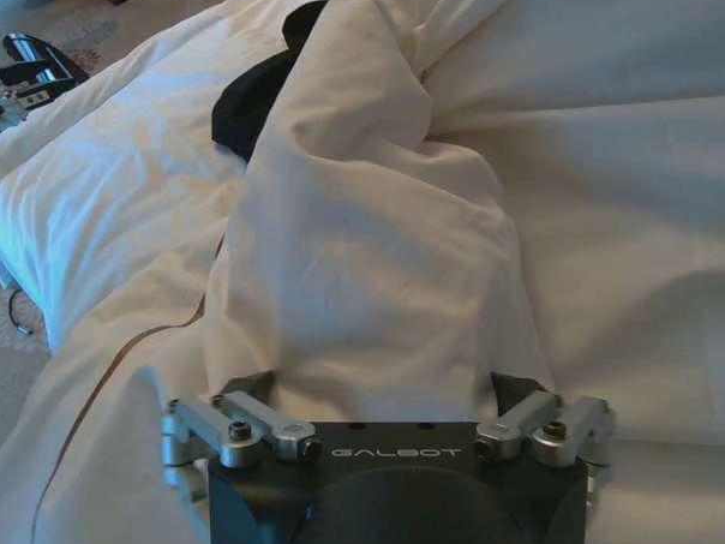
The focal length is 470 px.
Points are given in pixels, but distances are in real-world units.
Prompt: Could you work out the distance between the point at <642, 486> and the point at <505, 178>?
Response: ~18.3 centimetres

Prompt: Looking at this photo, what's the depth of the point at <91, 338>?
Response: ~24.4 centimetres

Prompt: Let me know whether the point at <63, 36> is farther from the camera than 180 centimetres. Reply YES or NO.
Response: YES

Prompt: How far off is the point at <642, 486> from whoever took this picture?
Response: ~23.1 centimetres

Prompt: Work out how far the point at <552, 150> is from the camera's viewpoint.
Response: ~27.0 centimetres

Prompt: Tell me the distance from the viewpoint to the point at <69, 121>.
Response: ~78.1 centimetres

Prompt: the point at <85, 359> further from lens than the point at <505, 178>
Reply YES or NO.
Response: NO

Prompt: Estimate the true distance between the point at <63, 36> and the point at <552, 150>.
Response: ~309.7 centimetres

